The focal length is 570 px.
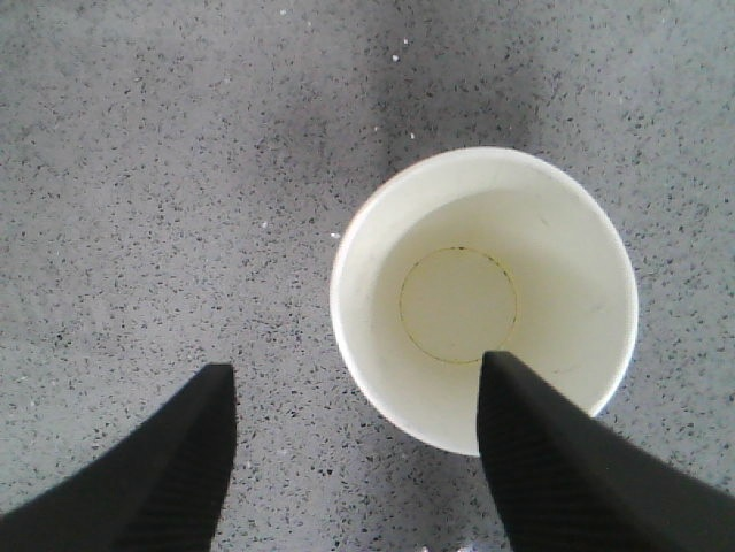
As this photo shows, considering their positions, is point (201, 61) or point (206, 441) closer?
point (206, 441)

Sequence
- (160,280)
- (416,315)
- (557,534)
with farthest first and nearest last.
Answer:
1. (160,280)
2. (416,315)
3. (557,534)

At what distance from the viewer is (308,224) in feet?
1.009

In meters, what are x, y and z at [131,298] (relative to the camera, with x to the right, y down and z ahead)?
(-0.125, 0.027, 0.317)

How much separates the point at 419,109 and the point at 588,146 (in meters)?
0.089

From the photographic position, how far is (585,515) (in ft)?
0.238

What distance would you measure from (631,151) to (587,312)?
143mm

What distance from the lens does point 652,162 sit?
0.941 feet

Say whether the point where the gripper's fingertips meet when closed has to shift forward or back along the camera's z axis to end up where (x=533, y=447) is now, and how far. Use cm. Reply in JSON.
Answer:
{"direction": "back", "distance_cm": 3.0}

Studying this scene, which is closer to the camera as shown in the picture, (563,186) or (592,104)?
(563,186)

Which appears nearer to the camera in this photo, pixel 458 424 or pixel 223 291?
pixel 458 424

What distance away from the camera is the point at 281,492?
0.959 feet

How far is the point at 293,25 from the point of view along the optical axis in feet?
1.061

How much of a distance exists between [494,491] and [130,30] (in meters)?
0.331

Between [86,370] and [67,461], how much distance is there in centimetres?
5.0

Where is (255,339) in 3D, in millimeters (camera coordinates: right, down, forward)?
(-53, 48, 304)

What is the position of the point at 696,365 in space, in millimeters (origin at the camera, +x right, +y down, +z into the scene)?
(164, 55, 272)

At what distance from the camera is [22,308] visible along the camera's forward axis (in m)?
0.324

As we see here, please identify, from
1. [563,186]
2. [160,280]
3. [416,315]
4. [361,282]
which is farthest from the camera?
[160,280]

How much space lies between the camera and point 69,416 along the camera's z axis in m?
0.313

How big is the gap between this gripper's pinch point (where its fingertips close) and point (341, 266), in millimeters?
57

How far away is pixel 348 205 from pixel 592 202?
0.158 m

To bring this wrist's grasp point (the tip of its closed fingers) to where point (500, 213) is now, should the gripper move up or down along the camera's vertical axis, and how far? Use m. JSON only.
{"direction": "up", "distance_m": 0.044}

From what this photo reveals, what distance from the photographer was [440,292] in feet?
0.960

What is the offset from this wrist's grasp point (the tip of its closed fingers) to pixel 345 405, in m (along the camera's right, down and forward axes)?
(-0.005, 0.050, 0.172)

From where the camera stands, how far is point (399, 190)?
17.3 cm

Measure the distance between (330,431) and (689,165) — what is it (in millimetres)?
226
